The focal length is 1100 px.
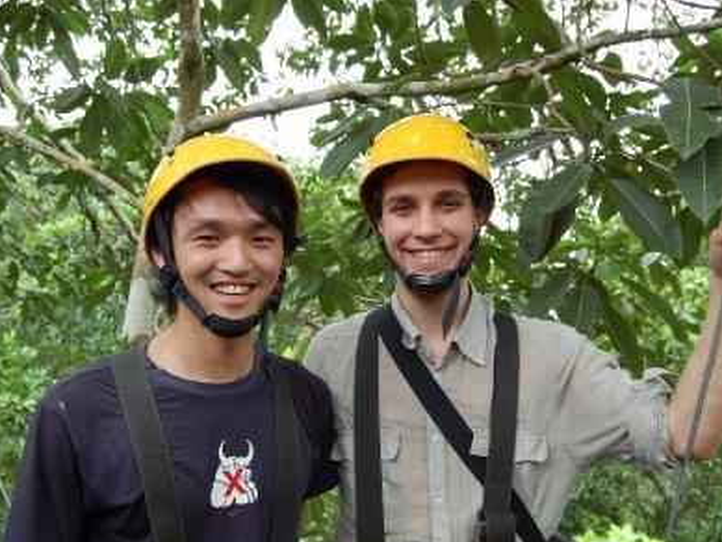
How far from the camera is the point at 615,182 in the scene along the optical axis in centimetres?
183

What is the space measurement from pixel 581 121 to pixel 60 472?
3.76 ft

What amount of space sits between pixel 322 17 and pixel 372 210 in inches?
33.9

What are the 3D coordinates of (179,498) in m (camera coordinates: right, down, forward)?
(-0.26, 0.32, 1.56)

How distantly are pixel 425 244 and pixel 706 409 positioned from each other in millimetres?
520

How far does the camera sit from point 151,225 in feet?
5.79

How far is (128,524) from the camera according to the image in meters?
1.56

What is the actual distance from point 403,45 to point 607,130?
1314 millimetres

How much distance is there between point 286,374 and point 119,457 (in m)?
0.31

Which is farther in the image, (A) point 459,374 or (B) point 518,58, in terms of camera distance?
(B) point 518,58

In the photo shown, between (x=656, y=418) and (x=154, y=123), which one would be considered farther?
(x=154, y=123)

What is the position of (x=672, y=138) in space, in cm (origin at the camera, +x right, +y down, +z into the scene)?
(45, -19, 157)

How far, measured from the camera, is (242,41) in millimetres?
3238

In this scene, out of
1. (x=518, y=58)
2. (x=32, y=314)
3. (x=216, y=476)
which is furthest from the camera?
(x=32, y=314)

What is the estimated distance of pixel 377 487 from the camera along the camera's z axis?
176 cm

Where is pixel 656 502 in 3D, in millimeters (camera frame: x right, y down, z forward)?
(2931, 2294, 10776)

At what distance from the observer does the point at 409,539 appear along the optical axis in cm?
177

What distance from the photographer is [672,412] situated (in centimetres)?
175

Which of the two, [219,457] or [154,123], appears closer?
[219,457]

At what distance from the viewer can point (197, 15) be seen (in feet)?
9.85

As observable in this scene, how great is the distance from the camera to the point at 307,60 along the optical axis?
468 centimetres

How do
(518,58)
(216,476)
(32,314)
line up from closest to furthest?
(216,476) < (518,58) < (32,314)

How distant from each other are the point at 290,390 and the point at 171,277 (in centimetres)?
26
